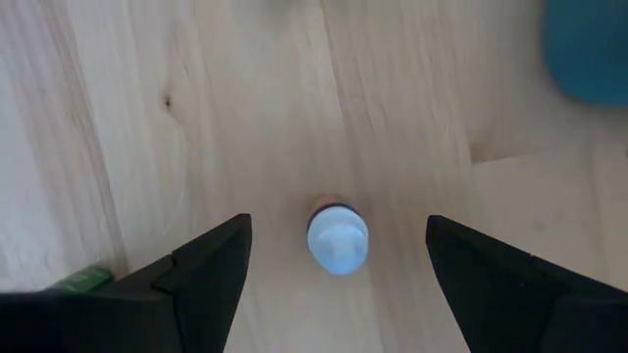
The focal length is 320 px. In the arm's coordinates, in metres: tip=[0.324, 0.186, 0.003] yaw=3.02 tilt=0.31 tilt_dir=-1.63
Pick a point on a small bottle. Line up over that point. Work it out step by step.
Small bottle: pixel (337, 226)
Spot straight below the gripper: (343, 230)
Error right in the picture: about -0.004 m
Error up in the picture: about 0.006 m
Picture right, in the arm's axes = (cos(yaw), sin(yaw)) = (cos(3.02), sin(3.02)) = (-0.993, 0.121)
Picture up, in the arm's axes = (-sin(yaw), cos(yaw)) = (-0.121, -0.993)
Move = error right * picture right + error up * picture up = -0.004 * (-0.993, 0.121) + 0.006 * (-0.121, -0.993) = (0.003, -0.006) m
Goal = tip + move = (0.324, 0.186) + (0.003, -0.006) = (0.327, 0.180) m
Distance to move = sqrt(0.003^2 + (-0.006)^2) = 0.007 m
Lined up before the move (within 0.02 m)? 0.007 < 0.02, so yes
